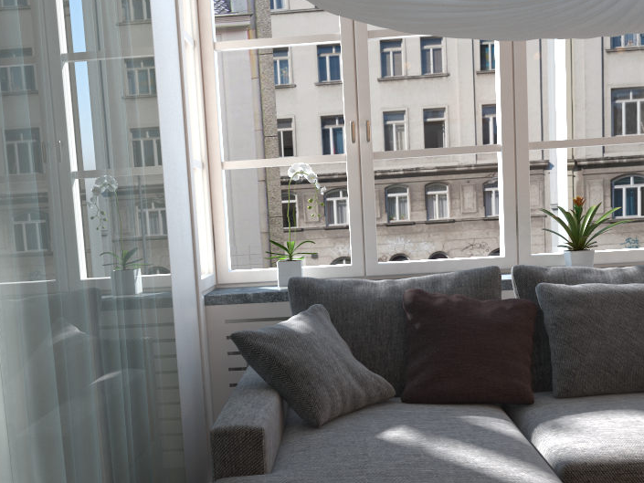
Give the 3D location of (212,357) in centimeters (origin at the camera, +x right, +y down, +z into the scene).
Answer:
(-47, 50, 342)

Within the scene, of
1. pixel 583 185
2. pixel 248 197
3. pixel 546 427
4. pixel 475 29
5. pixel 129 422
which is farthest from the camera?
pixel 248 197

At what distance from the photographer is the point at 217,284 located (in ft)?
12.3

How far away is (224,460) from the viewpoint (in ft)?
7.13

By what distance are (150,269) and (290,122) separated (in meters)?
59.4

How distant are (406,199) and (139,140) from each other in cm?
5688

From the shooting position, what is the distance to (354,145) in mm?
3691

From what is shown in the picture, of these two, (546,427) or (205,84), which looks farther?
(205,84)

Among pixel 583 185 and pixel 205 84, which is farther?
pixel 583 185

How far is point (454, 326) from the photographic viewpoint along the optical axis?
2.91m

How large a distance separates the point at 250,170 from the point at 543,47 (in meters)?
22.0

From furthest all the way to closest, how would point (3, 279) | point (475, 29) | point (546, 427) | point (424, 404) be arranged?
point (424, 404) > point (546, 427) > point (475, 29) > point (3, 279)

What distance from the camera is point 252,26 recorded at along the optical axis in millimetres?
60235

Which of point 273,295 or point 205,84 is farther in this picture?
point 205,84

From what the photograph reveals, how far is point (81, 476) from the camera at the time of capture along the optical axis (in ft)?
5.65

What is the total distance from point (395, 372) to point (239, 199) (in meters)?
58.8

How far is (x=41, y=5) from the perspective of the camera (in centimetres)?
170

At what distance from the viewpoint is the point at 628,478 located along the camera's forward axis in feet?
7.17

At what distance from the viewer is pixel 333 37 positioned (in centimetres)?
369

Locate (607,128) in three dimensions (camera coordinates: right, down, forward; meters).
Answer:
(17.60, -6.91, 51.45)

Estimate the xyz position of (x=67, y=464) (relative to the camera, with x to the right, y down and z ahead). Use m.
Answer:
(-0.53, 0.47, 1.64)

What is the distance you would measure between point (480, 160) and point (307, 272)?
5468 centimetres

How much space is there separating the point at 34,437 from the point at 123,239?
0.82 metres
